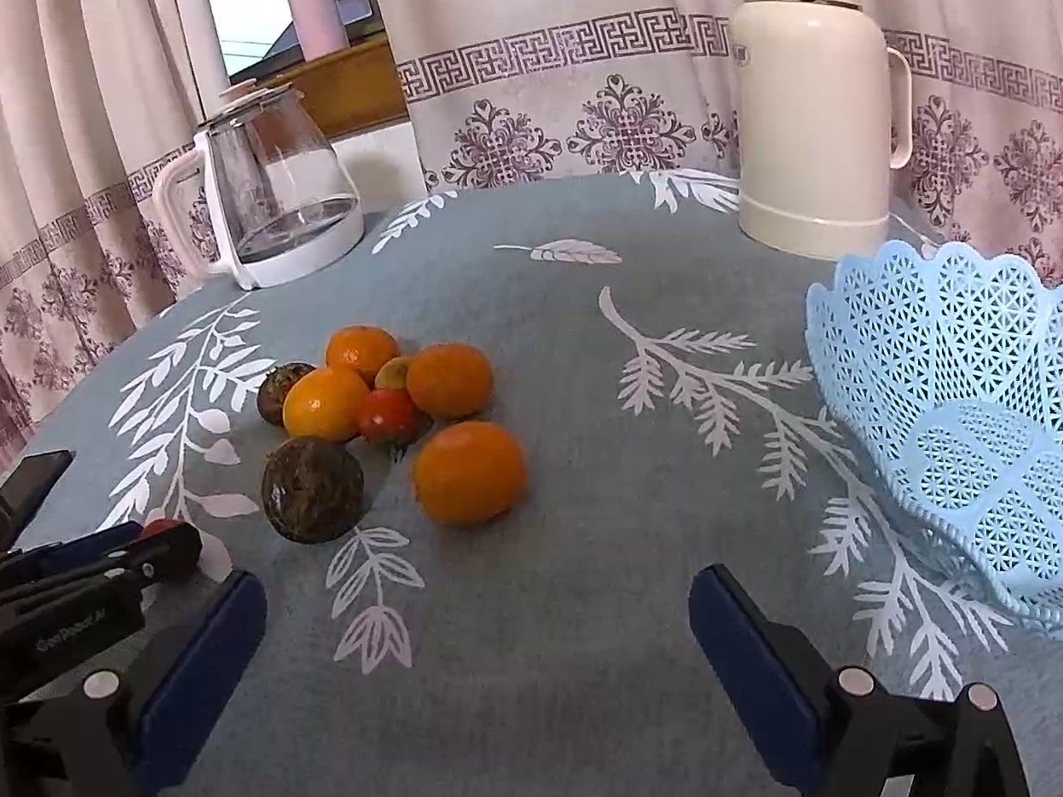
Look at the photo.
Operator: To guide a person at the camera from the cream thermos jug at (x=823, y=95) to the orange at (x=469, y=472), do I say go right or left?
Robot: left
Operator: If the arm is centered on the orange at (x=469, y=472) and needs to be centered on the cream thermos jug, does it move right or left in the camera view?
Robot: right
Operator: Scrolling through this picture from its upper end, which of the cream thermos jug or the orange at (x=469, y=472) do you come across first?
Robot: the cream thermos jug
Operator: A scanner reads this picture one horizontal line at a time, beginning with the top line. Which of the cream thermos jug or the orange at (x=469, y=472) does it reach first?
Robot: the cream thermos jug
